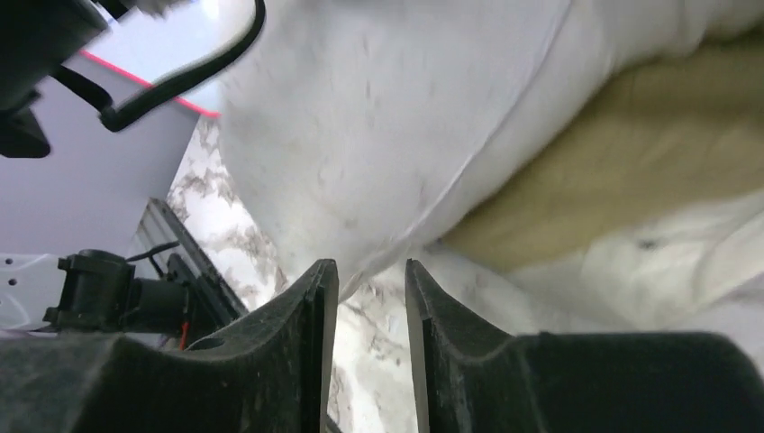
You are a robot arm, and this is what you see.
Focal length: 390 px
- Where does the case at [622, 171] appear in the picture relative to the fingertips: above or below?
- The case at [622, 171] appears above the fingertips in the picture.
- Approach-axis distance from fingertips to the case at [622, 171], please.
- Approximately 0.057 meters.
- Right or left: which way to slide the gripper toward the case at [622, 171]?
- Right, I think.
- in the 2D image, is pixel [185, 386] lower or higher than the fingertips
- In the 2D image, pixel [185, 386] appears lower than the fingertips.
